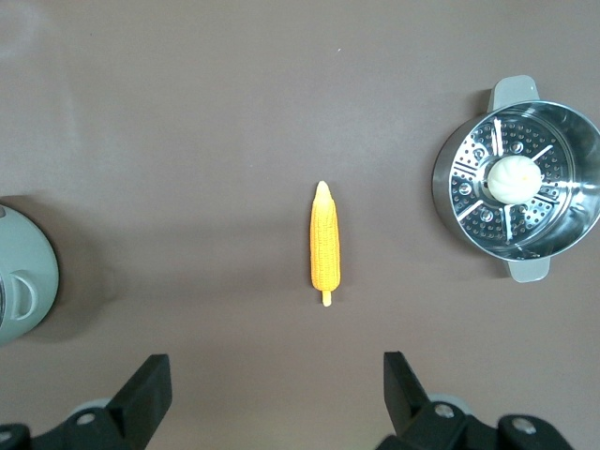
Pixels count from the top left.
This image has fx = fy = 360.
Q: distance from camera to the steel steamer pot at (572, 202) in m? Reply in plain English.
A: The steel steamer pot at (572, 202) is at a depth of 0.60 m.
Q: am i right that pixel (531, 397) is further from camera than the white bun at (510, 178)
A: yes
Q: Give the depth of pixel (7, 247) relative to the camera. In m, please. Reply in plain English.
A: Pixel (7, 247) is at a depth of 0.54 m.
Q: Range to pixel (247, 194) in m? Reply in plain English.
A: Pixel (247, 194) appears at a camera distance of 0.63 m.
Q: please estimate depth for pixel (138, 343)
In m, please. Reply in plain English.
A: The camera is separated from pixel (138, 343) by 0.68 m.
